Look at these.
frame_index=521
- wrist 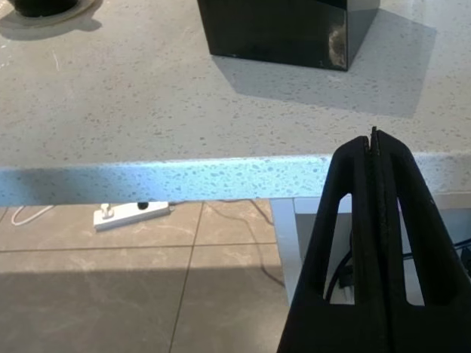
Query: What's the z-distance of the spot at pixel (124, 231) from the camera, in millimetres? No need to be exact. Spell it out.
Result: one thousand four hundred fourteen millimetres
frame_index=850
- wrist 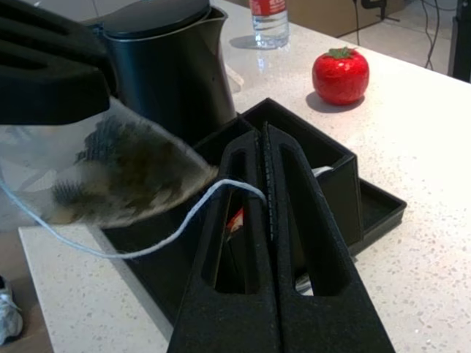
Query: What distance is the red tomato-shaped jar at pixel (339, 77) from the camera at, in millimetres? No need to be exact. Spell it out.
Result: six hundred seventeen millimetres
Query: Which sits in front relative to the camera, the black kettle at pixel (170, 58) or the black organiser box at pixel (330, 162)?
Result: the black organiser box
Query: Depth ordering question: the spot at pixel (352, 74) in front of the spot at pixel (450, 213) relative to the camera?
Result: no
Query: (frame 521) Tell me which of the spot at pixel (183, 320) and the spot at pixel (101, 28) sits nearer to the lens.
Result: the spot at pixel (101, 28)
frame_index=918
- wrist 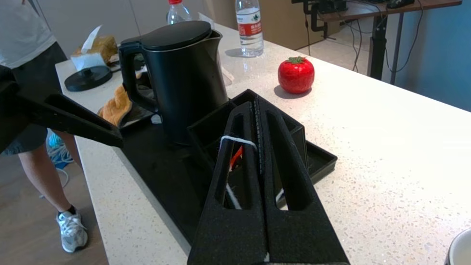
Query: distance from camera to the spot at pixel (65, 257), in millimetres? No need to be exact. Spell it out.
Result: one thousand four hundred four millimetres
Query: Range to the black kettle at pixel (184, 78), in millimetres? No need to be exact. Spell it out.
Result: four hundred ninety-three millimetres
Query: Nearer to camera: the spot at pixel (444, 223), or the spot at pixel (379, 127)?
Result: the spot at pixel (444, 223)
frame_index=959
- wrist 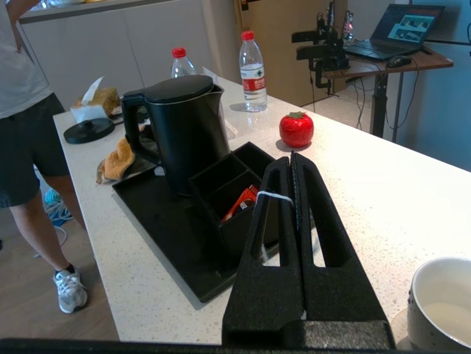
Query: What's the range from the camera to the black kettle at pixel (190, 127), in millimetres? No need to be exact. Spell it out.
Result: five hundred thirty-four millimetres
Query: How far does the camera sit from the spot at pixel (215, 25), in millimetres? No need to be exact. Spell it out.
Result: two thousand four hundred sixty-five millimetres
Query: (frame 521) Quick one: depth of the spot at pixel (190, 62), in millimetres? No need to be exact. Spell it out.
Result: four hundred twenty-four millimetres
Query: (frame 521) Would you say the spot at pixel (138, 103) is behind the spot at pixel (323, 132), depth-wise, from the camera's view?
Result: yes
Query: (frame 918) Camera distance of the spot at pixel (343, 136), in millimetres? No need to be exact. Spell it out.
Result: five hundred twenty-four millimetres
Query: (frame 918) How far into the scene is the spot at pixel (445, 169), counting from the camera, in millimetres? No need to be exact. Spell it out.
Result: four hundred twenty-seven millimetres
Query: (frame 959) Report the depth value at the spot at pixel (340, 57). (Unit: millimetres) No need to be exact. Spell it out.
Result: one thousand two hundred seventy-four millimetres
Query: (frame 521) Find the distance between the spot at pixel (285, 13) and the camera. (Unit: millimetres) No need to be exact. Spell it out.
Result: three hundred sixty-two millimetres
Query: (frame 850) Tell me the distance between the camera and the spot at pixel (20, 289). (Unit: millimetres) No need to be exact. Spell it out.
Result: one thousand six hundred five millimetres
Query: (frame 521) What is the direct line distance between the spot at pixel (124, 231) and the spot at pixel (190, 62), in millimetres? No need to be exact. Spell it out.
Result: one thousand fifty-one millimetres
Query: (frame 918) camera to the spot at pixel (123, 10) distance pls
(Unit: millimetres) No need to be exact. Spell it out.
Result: two thousand one hundred ninety-seven millimetres
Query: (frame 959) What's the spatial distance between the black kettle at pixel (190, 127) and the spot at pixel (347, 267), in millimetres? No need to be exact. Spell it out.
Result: four hundred seventy-seven millimetres
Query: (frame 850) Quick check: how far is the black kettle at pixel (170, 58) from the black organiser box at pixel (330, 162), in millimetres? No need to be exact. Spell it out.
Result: one hundred ninety-three millimetres
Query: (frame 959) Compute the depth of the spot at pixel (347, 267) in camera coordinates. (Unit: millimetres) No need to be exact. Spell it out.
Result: seventy-nine millimetres
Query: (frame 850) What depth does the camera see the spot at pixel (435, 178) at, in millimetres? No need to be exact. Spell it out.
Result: four hundred ninety-eight millimetres
